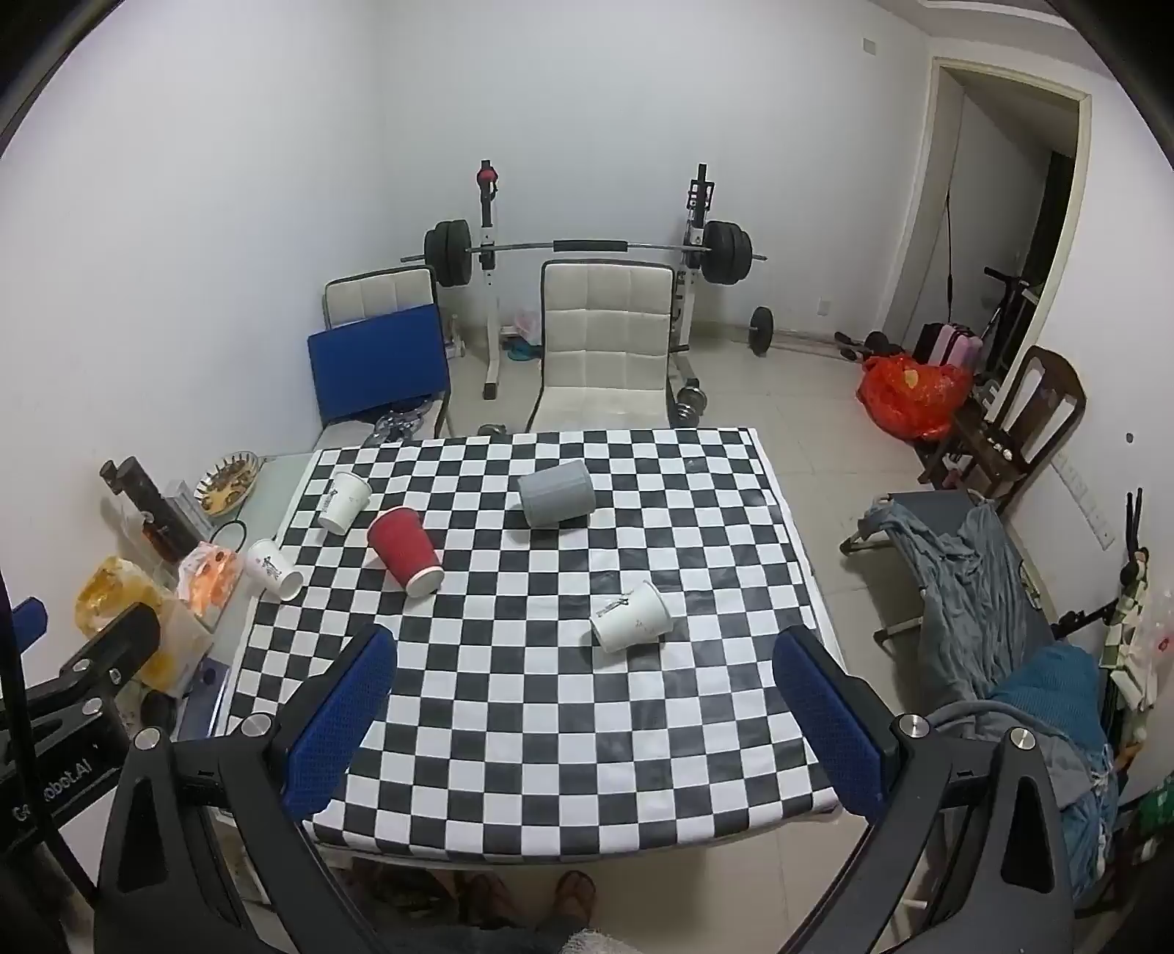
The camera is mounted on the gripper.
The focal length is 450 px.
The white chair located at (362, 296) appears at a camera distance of 128.1 cm.
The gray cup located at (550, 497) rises 8.2 cm from the table.
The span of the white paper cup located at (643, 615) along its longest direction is 9.3 cm.
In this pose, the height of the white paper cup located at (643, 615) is 7.0 cm.
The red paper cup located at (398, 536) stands 8.5 cm high.
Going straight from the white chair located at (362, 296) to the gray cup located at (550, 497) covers 115.2 cm.
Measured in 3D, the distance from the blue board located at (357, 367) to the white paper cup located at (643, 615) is 125.0 cm.
